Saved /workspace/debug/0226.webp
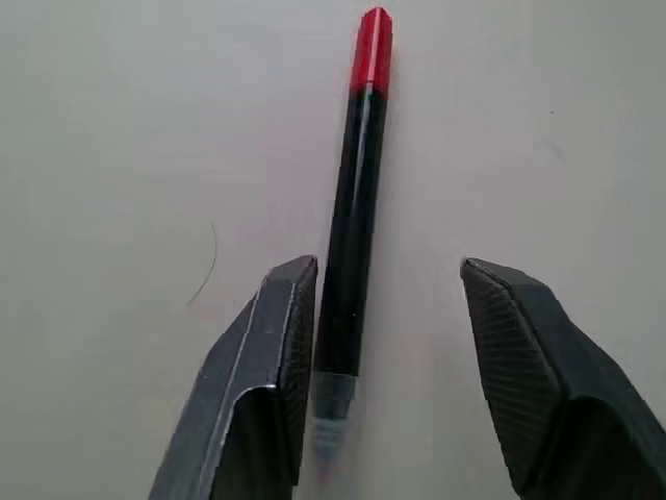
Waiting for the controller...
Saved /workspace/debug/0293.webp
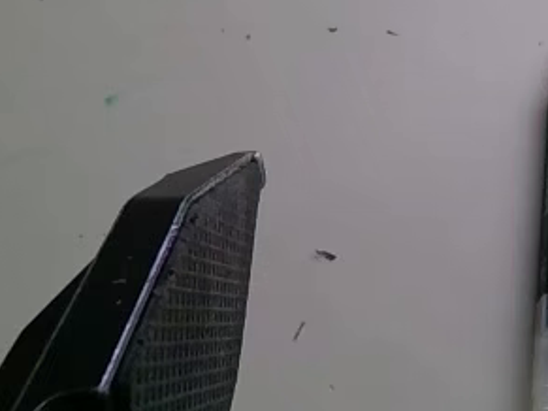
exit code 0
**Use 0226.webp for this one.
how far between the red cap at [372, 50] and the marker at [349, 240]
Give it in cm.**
6.0

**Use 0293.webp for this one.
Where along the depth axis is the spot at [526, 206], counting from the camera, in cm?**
21.9

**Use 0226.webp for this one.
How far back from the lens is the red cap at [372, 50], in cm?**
12.4

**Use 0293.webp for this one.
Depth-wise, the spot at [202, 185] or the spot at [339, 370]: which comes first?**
spot at [202, 185]

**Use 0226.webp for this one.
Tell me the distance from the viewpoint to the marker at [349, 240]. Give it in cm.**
10.9

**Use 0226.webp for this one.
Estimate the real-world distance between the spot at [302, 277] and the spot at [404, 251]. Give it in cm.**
4.5

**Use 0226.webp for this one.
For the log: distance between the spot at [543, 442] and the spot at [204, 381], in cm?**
5.3

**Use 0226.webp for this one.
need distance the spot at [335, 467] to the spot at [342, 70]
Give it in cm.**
11.7

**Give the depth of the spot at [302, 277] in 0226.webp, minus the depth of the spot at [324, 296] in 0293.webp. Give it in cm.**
-11.8

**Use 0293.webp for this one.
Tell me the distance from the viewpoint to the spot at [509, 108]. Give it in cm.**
24.2

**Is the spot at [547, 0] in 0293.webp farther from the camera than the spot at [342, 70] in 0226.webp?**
yep

